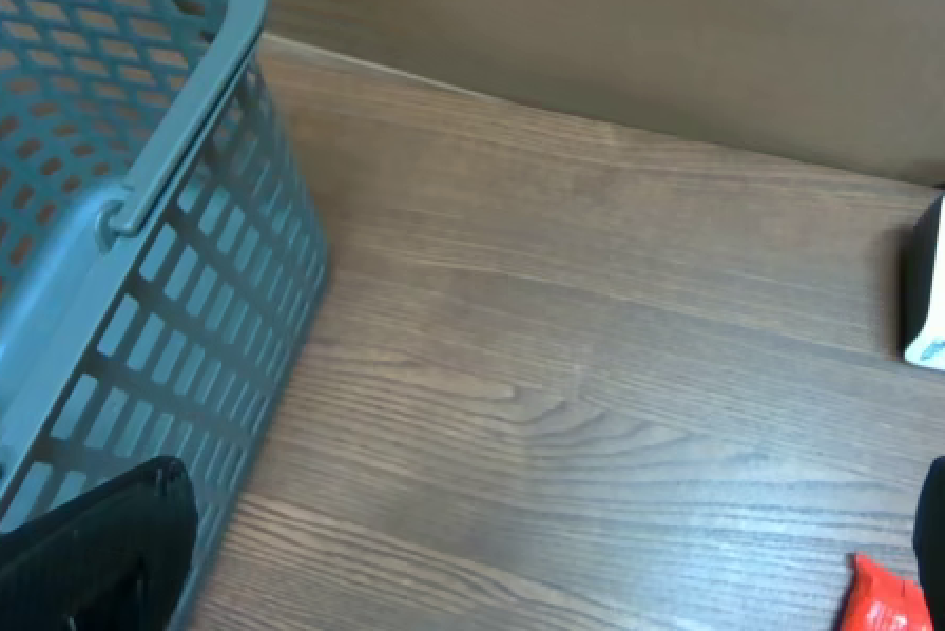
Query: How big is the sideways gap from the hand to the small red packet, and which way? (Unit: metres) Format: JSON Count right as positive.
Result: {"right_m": 0.22}
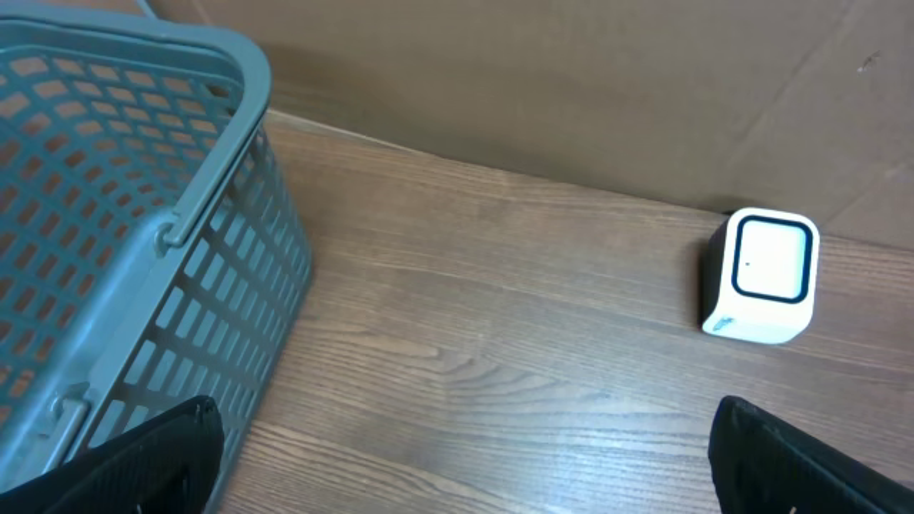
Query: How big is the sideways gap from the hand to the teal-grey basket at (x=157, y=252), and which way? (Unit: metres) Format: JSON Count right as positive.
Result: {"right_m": -0.18}
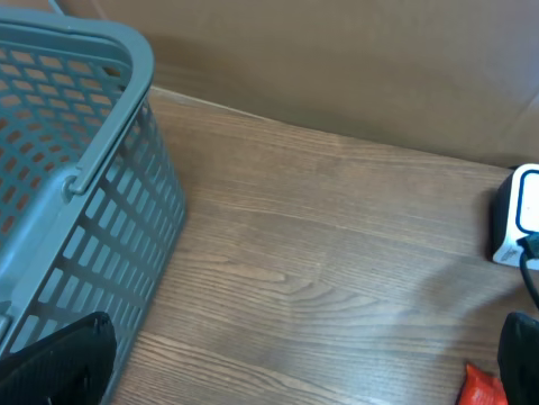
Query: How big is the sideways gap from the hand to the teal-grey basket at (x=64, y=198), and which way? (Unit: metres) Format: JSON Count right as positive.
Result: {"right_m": -0.18}
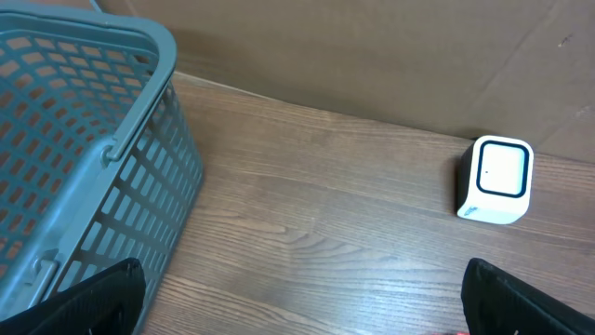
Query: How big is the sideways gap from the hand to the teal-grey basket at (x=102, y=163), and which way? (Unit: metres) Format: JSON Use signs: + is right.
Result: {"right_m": -0.18}
